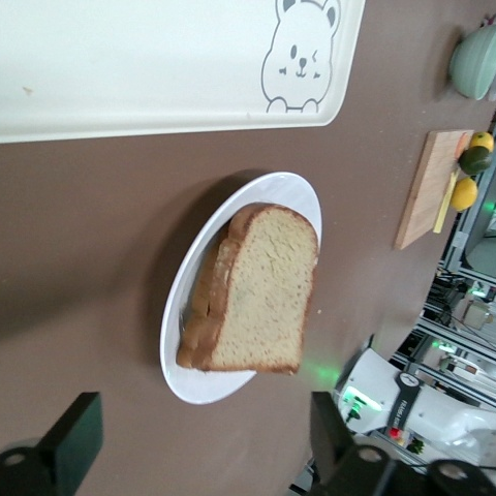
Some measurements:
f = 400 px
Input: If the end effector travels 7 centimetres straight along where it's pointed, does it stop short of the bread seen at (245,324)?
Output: Yes.
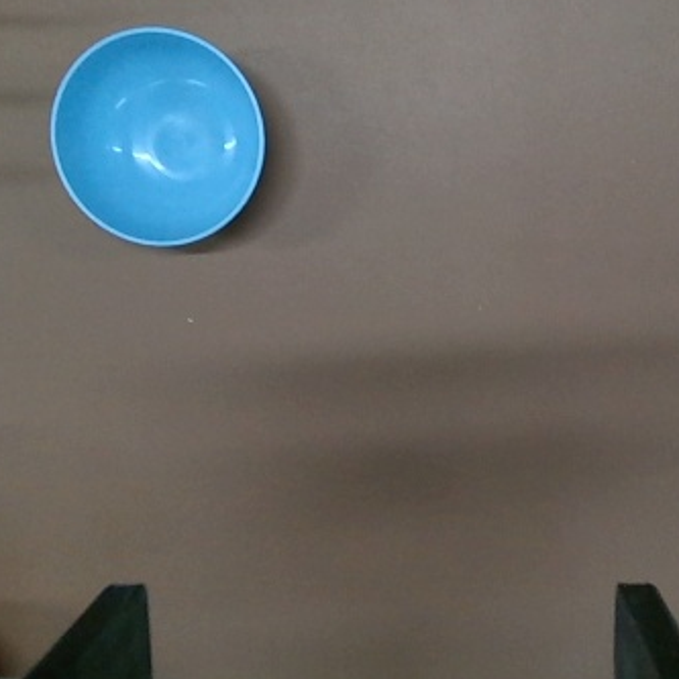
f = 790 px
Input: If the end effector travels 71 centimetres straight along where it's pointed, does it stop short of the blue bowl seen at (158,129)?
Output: No.
